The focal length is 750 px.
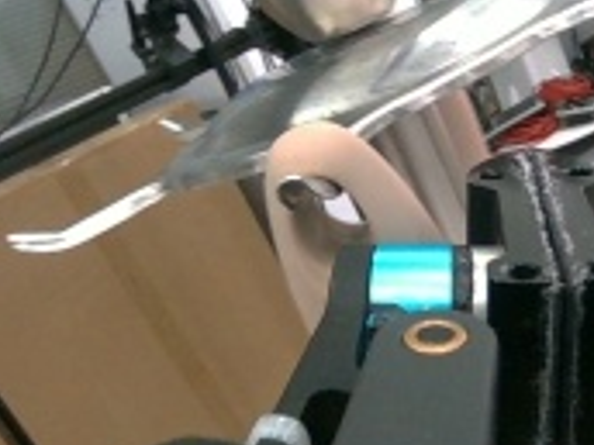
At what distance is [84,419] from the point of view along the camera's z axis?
6.416 feet

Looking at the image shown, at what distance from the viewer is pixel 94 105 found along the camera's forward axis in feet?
4.099

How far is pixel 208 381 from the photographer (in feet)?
6.919

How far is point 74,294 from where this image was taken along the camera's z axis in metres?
1.942

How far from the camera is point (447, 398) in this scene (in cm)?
6.2

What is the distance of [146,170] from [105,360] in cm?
48.6

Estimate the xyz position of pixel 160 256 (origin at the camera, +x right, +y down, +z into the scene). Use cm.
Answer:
(-33.7, 8.6, 205.4)

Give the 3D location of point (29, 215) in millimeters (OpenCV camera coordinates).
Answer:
(-607, -20, 1911)

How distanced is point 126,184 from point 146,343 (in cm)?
40.6

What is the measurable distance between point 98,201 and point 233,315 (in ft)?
1.529

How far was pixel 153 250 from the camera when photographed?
6.705 feet

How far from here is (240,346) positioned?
2.158 m

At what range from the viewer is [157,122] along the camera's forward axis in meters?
2.094

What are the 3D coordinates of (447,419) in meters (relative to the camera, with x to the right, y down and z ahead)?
(0.012, 0.016, 0.060)

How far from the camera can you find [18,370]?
6.195 feet

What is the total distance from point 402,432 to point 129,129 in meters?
2.064
